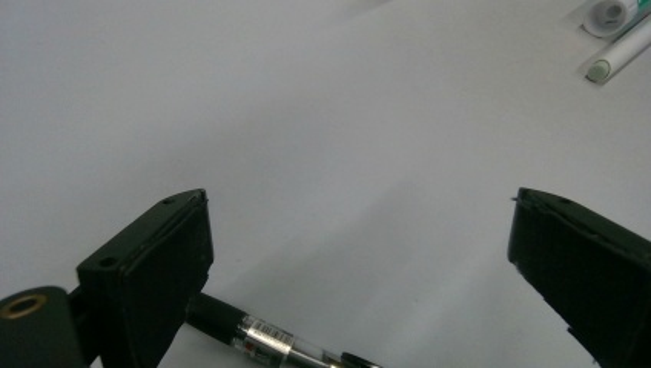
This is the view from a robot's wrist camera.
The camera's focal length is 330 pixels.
Depth to the spot at pixel (313, 183), please. Measure in cm.
Roughly 15.4 centimeters from the viewpoint.

How far back from the lens is the spot at pixel (51, 256)? Measure in cm.
Close to 12.8 centimeters.

Tell me if the spot at pixel (464, 92) is beyond 30 centimeters from the camera.
No.

the camera and the spot at pixel (513, 331) less than 20 centimeters apart?
Yes.

Find the distance between the spot at pixel (122, 121) and the camera. Measure in cm.
Approximately 16.4 centimeters.

Give the depth of the spot at pixel (439, 26) relative to the camera. Measure in cm.
The camera is 22.6 centimeters from the spot at pixel (439, 26).

What depth would a depth sensor at the camera report for the spot at pixel (261, 97)? Measure in cm.
Maybe 18.0 centimeters.

Distance from the spot at pixel (261, 97) to the spot at pixel (464, 92)? Measure in cm.
Estimated: 11.6 centimeters.

